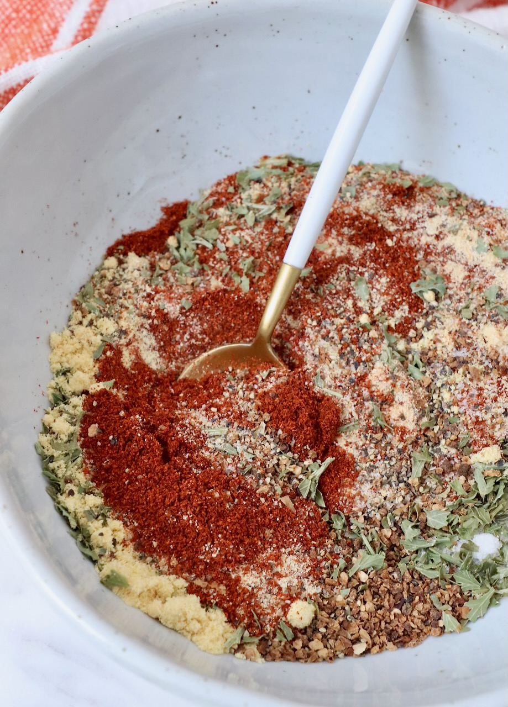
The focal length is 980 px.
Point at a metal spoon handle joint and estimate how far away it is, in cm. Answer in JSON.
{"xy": [277, 300], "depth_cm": 28.5}
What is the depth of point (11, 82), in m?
0.32
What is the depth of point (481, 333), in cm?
28.6
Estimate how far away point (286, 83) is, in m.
0.30
